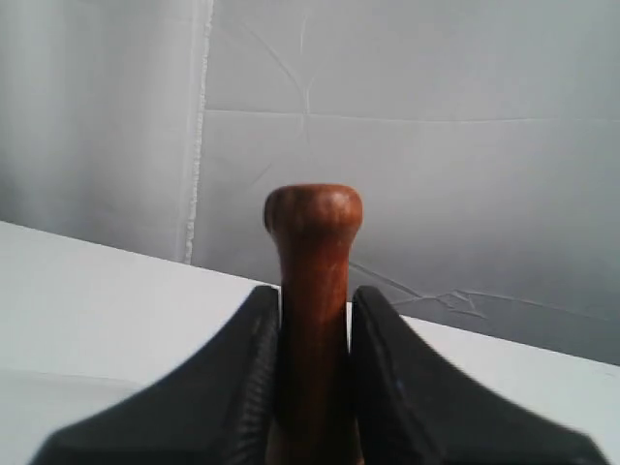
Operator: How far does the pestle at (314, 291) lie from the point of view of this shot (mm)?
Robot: 105 mm.
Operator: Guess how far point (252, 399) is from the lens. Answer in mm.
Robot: 67 mm.
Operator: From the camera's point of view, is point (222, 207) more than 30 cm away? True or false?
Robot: True.
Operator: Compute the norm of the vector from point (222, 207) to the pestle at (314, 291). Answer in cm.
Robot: 47.6 cm.
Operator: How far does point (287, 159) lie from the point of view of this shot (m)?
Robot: 0.538 m.
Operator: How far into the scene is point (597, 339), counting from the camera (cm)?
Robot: 52.0 cm.
